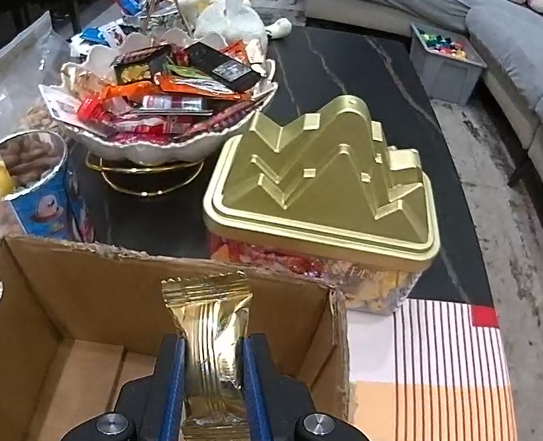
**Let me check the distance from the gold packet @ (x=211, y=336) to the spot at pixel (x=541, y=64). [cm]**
134.2

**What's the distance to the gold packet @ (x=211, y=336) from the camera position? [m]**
0.120

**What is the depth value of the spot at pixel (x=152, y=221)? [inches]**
18.1

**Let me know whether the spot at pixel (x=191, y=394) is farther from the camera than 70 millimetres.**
yep

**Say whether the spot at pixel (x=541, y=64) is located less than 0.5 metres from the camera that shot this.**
nope

